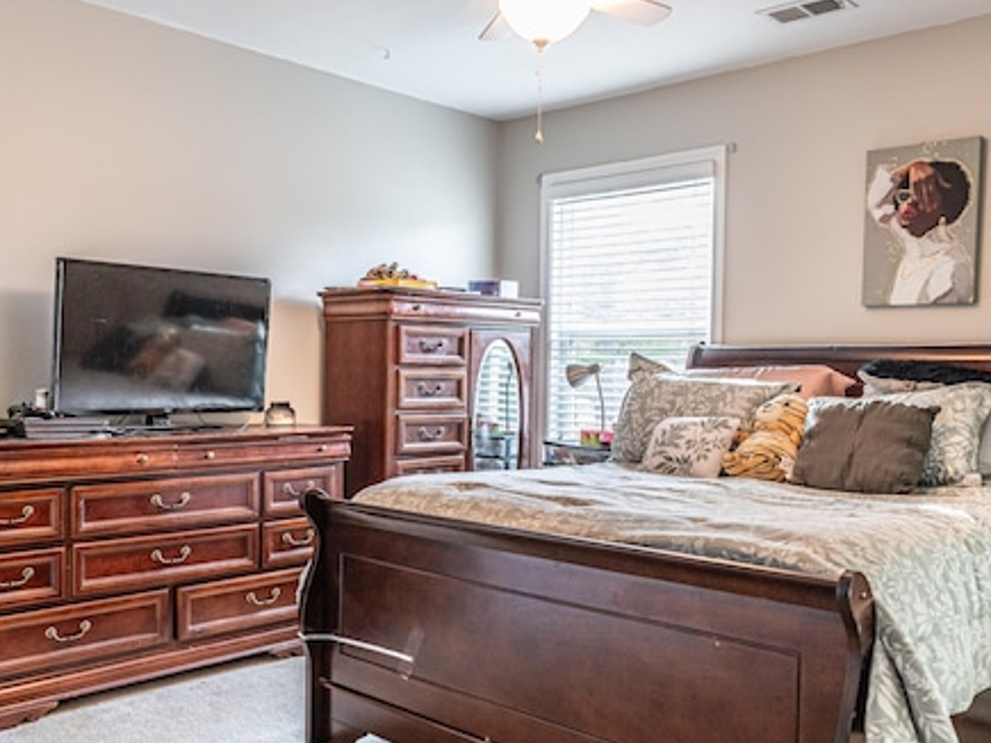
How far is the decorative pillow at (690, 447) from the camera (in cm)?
360.2
